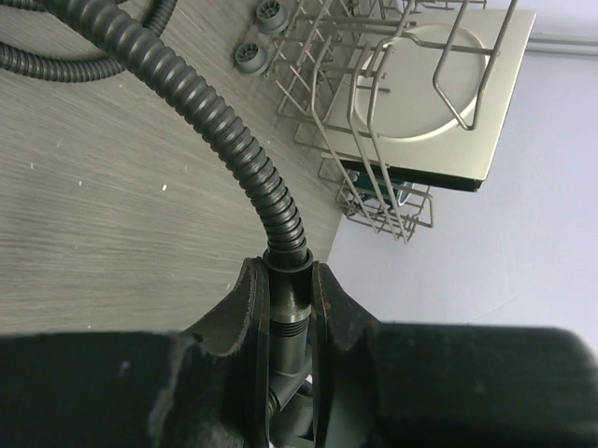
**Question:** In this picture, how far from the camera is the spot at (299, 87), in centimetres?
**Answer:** About 47.7 centimetres.

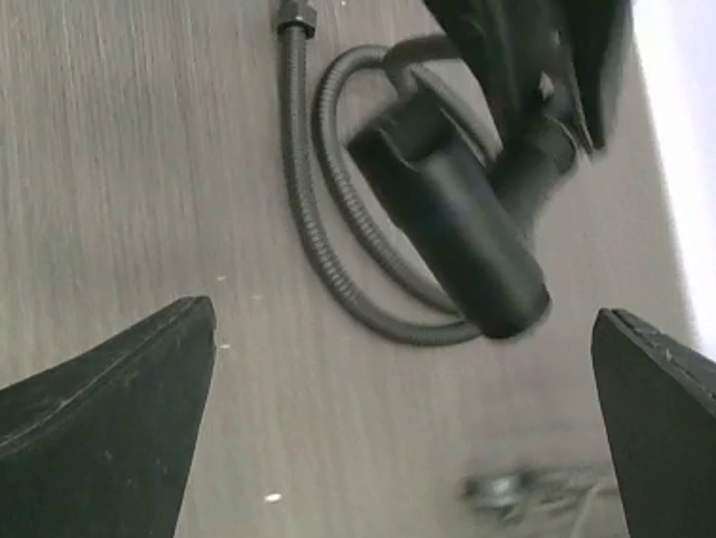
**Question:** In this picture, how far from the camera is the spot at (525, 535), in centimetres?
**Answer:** About 49.8 centimetres.

